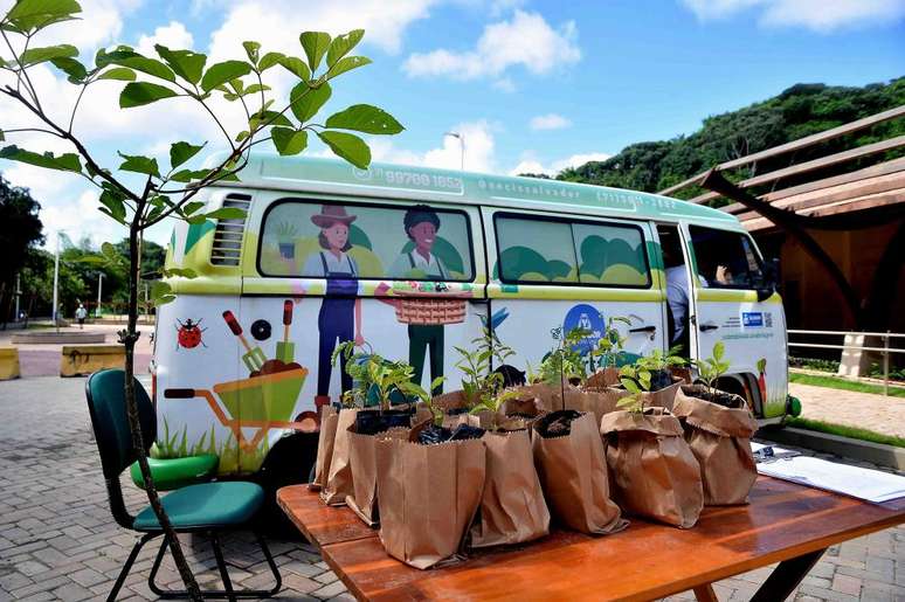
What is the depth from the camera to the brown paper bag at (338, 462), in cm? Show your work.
Edges: (354, 409), (333, 505)
Actual size across the view ≈ 32.3 cm
Size in pixels = √((354 - 333)² + (505 - 409)²) = 98 px
Focal length ≈ 600 px
Distance = focal length · actual size / size in pixels = 600 · 32.3 / 98 = 197.8 cm
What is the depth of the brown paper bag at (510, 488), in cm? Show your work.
Edges: (510, 430), (510, 545)
Actual size across the view ≈ 29.8 cm
Size in pixels = 545 - 430 = 115 px
Distance = focal length · actual size / size in pixels = 600 · 29.8 / 115 = 155.5 cm
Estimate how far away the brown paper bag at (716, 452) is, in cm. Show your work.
Edges: (699, 384), (742, 504)
Actual size across the view ≈ 39.9 cm
Size in pixels = √((742 - 699)² + (504 - 384)²) = 127 px
Distance = focal length · actual size / size in pixels = 600 · 39.9 / 127 = 188.5 cm
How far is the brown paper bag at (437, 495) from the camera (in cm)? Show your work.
Edges: (431, 443), (430, 567)
Actual size across the view ≈ 30.2 cm
Size in pixels = √((431 - 430)² + (567 - 443)²) = 124 px
Distance = focal length · actual size / size in pixels = 600 · 30.2 / 124 = 146.1 cm
